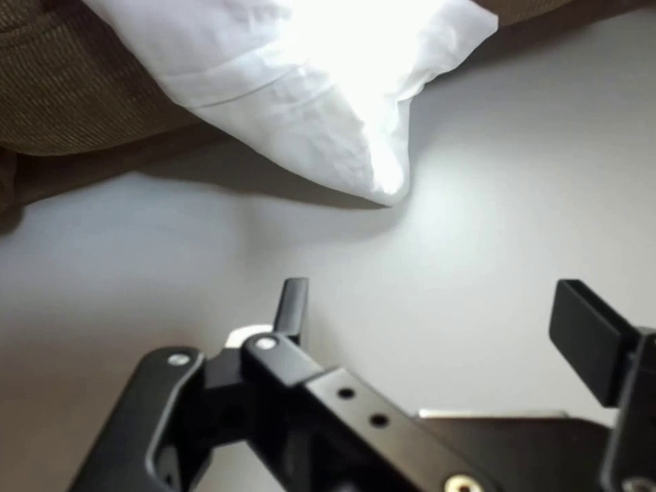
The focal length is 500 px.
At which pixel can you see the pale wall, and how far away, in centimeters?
(611, 192), 35.4 centimeters

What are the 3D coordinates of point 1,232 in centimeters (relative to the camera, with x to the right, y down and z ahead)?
(-30.7, -1.3, 47.5)

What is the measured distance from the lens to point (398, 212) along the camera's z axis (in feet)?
1.250

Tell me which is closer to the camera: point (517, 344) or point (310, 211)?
point (517, 344)

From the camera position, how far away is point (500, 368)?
33.1 centimetres

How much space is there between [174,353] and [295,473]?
0.119 feet

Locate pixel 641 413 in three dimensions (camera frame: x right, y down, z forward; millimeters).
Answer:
(54, 29, 86)

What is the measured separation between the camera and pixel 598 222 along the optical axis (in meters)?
0.349

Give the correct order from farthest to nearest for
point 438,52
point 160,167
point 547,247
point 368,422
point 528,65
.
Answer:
point 160,167, point 528,65, point 547,247, point 438,52, point 368,422

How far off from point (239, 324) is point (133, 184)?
172mm

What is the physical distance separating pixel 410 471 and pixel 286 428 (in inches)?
1.49

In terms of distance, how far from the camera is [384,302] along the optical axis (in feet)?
1.193

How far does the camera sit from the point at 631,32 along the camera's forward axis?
39.2 centimetres

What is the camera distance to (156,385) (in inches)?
3.97

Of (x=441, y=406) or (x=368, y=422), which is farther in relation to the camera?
(x=441, y=406)

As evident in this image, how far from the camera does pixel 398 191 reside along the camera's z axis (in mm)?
366

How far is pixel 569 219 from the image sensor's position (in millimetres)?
354
